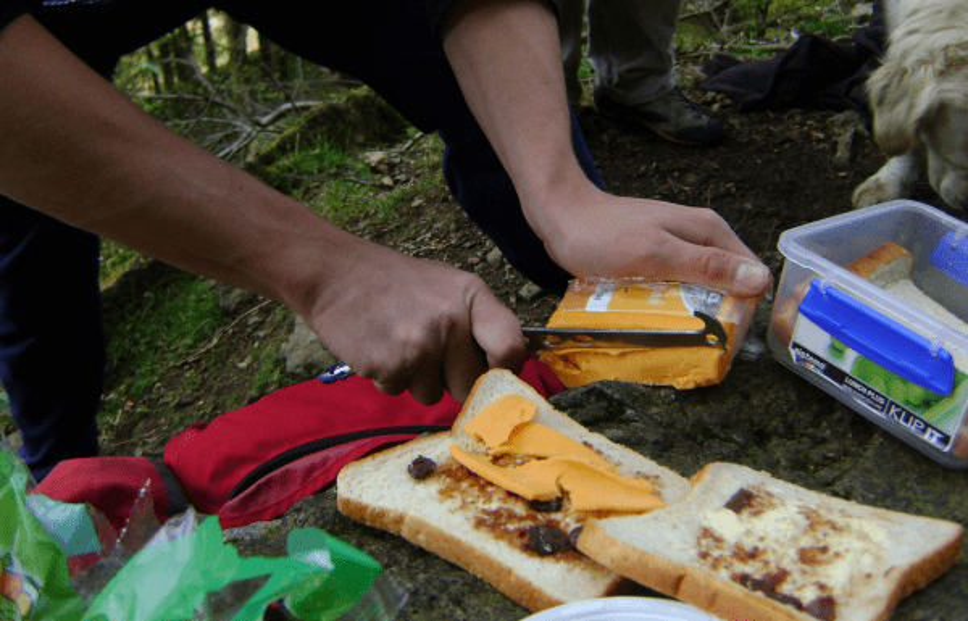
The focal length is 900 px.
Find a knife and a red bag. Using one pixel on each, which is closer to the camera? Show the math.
Knife: at (626, 336), depth ≈ 37.3 cm
Red bag: at (262, 452), depth ≈ 42.9 cm
Compare the depths: 37.3 < 42.9
Answer: knife
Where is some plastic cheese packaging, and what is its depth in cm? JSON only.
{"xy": [654, 318], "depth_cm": 36.7}
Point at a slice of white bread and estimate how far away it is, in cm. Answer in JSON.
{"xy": [491, 508], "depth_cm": 33.4}
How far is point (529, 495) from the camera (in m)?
0.321
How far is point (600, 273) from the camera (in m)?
0.398
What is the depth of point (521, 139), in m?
0.417
